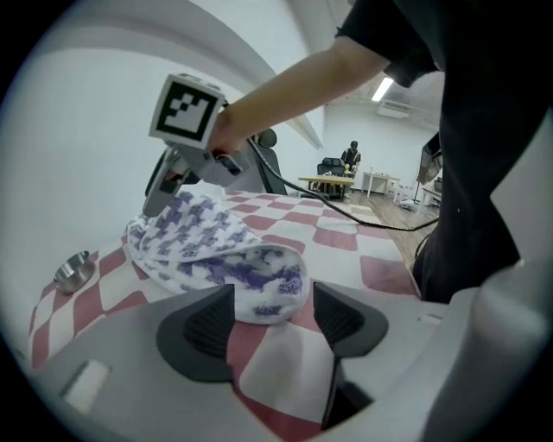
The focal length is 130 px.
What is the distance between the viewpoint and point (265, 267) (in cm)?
14.6

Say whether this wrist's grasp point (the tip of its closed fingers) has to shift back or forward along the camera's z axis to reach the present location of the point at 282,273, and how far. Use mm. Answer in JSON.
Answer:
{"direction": "forward", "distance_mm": 26}

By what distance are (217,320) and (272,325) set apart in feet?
0.219

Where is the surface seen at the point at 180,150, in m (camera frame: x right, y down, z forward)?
(-0.105, -0.076, 0.113)

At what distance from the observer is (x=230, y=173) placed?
0.618 ft

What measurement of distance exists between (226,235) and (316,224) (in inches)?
7.67

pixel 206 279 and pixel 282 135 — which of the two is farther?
pixel 282 135

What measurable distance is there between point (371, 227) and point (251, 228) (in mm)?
288

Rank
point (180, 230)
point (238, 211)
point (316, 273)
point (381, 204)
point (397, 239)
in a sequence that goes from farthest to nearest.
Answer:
point (381, 204), point (397, 239), point (238, 211), point (180, 230), point (316, 273)

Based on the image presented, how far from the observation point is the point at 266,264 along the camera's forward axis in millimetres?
147

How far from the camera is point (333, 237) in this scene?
0.242m

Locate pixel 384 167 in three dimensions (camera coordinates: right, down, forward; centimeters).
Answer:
(359.6, -173.9, 343.5)

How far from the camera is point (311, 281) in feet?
0.501

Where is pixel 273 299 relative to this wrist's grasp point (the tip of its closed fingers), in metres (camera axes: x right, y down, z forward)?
(-0.011, 0.027, 0.009)

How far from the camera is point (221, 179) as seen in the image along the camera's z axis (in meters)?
0.190

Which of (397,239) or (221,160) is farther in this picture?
(397,239)

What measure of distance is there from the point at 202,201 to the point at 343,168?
94.31 inches

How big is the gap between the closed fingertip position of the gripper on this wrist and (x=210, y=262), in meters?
0.110

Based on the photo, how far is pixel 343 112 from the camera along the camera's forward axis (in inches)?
130.09

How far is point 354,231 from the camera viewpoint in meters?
0.262

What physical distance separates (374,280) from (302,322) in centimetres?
11.5

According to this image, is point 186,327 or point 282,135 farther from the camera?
point 282,135

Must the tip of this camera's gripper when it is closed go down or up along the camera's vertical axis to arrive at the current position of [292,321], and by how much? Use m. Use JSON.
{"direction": "down", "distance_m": 0.047}

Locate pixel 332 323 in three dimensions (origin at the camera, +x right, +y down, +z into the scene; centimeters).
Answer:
(3.3, 6.2, 6.2)

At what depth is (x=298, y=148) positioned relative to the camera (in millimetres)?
1741

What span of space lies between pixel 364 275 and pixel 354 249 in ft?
0.195

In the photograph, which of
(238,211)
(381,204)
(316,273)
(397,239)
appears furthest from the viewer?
(381,204)
